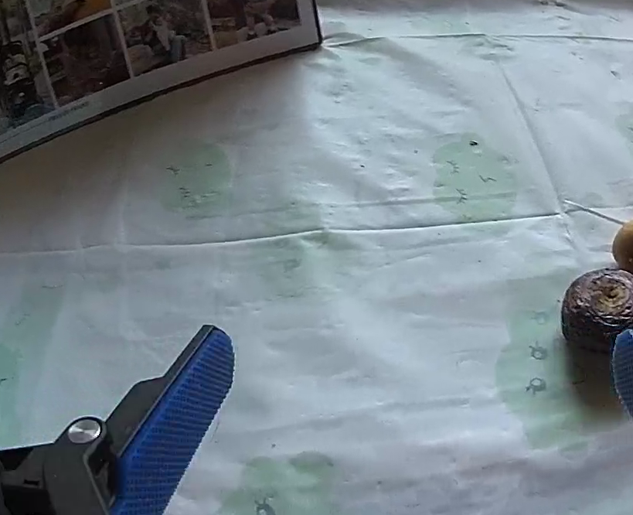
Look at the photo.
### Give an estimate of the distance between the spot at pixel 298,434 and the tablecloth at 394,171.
5.7 in.

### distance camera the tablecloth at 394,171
9.7 in.

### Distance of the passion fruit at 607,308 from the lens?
6.1 in.

